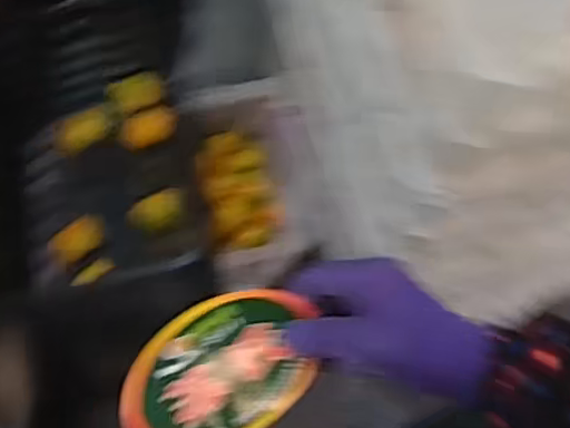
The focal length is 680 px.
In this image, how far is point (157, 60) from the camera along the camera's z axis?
1.793 meters

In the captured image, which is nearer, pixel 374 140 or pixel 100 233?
pixel 374 140

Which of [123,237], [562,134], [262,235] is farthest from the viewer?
[262,235]

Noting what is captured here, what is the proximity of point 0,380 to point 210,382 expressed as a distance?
916 mm

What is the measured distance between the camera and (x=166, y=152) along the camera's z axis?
121.4cm

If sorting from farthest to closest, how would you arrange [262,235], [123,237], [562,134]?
1. [262,235]
2. [123,237]
3. [562,134]

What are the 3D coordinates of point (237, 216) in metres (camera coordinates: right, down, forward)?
(-0.093, 0.006, 1.345)

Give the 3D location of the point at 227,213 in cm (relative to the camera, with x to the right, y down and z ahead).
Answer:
(-11.3, -0.1, 135.1)

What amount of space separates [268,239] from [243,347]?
2.766ft

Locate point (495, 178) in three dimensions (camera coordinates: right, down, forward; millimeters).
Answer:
(202, -33, 657)

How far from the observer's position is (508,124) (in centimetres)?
53.0

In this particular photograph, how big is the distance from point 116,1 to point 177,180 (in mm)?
686

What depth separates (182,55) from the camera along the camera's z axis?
181.1 cm

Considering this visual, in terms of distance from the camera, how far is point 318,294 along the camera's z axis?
0.456 metres

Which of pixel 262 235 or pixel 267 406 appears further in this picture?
pixel 262 235

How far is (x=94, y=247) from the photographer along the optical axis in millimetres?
1192

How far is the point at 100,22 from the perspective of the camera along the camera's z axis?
5.619 ft

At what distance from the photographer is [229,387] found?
1.479ft

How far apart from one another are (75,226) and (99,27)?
0.707 meters

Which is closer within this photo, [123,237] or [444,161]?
[444,161]

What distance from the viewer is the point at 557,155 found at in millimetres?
631

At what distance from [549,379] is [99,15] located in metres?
1.569

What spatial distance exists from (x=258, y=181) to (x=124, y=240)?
338 mm
